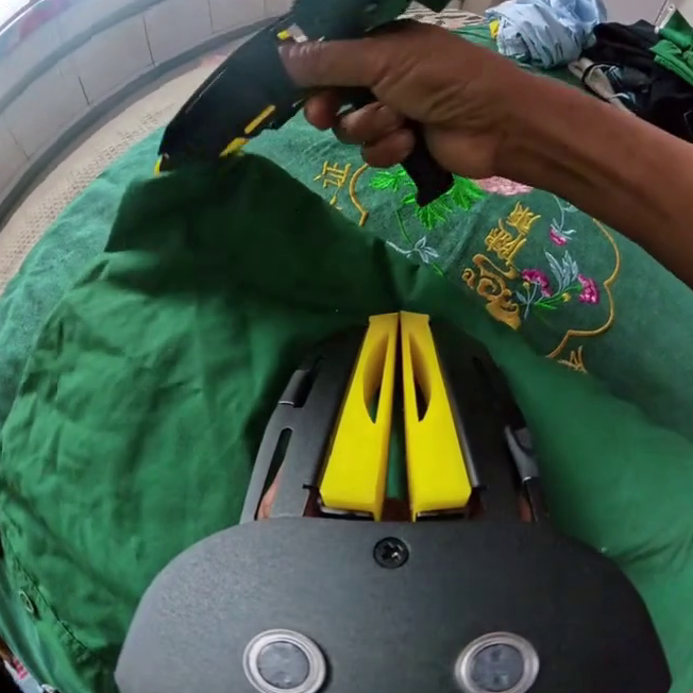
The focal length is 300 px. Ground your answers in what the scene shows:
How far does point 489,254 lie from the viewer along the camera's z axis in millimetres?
242

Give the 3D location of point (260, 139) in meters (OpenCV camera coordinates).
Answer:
(-0.107, -0.228, 0.285)

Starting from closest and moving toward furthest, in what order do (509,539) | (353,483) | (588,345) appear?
(509,539)
(353,483)
(588,345)

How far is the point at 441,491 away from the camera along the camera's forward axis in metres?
0.064

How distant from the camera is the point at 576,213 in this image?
25.7cm

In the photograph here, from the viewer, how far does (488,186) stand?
268 millimetres

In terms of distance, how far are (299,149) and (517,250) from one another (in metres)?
0.255

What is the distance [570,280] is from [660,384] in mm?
156

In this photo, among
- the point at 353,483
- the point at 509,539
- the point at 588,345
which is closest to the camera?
the point at 509,539

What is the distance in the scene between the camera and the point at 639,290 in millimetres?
225

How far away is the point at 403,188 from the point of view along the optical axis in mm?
265

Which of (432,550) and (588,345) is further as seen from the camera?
(588,345)

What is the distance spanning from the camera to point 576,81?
0.404 m

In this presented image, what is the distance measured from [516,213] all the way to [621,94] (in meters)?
0.672

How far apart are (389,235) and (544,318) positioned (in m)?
0.160

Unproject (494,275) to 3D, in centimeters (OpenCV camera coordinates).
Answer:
(13.1, -6.3, 23.8)

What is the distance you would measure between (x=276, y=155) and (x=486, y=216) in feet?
0.756

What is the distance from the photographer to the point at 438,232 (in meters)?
0.250

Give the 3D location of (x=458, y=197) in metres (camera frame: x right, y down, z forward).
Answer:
(0.109, -0.151, 0.262)

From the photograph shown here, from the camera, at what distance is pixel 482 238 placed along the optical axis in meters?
0.246

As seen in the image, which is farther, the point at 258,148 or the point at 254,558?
the point at 258,148
